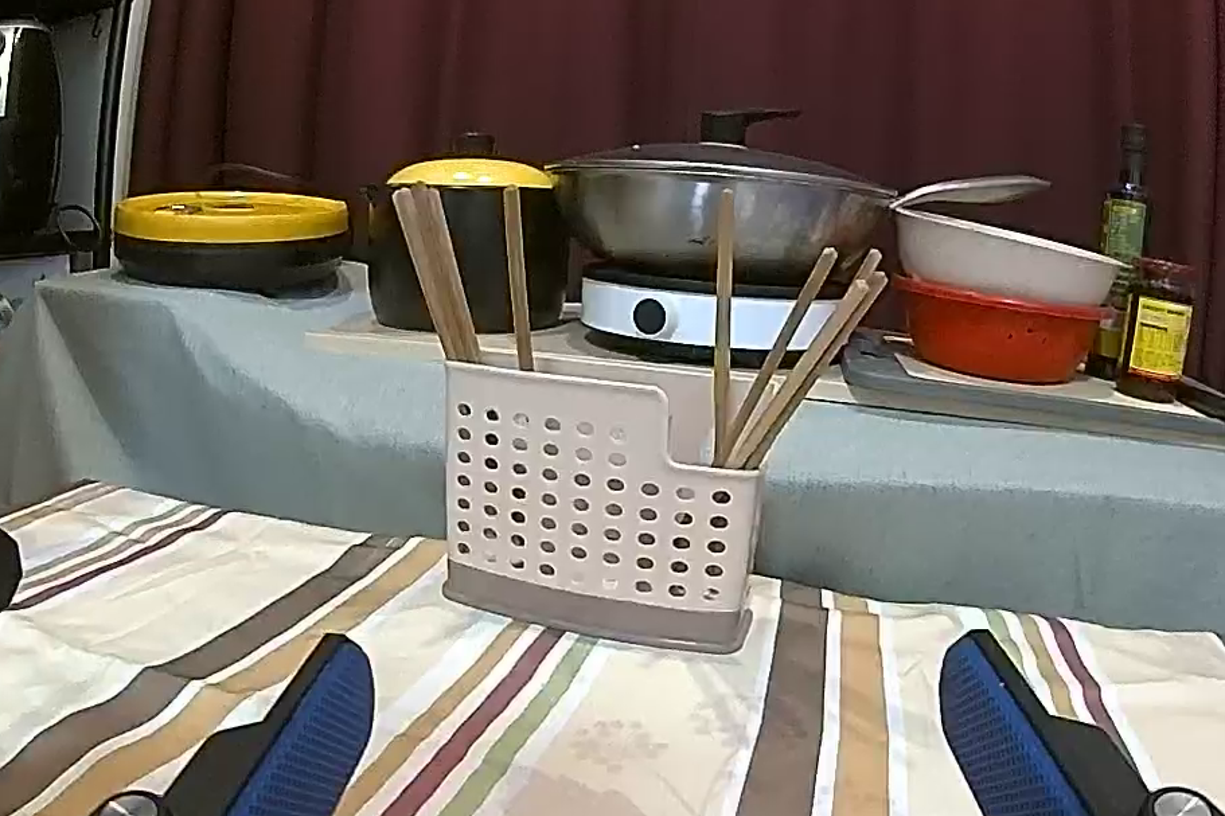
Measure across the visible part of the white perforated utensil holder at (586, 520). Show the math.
Actual size ≈ 18.2 cm
Opposite edges: (446, 485), (757, 517)
Apparent size = √((757 − 446)² + (517 − 485)²) = 313 px
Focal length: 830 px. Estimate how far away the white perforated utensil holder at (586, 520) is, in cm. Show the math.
Depth = focal length × actual size / apparent size = 830 × 18.2 / 313 = 48.3 cm
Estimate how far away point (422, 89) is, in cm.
113.9
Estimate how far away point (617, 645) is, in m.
0.45
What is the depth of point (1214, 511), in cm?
52.3
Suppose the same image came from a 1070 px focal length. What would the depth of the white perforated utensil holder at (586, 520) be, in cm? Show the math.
Depth = focal length × actual size / apparent size = 1070 × 18.2 / 313 = 62.2 cm
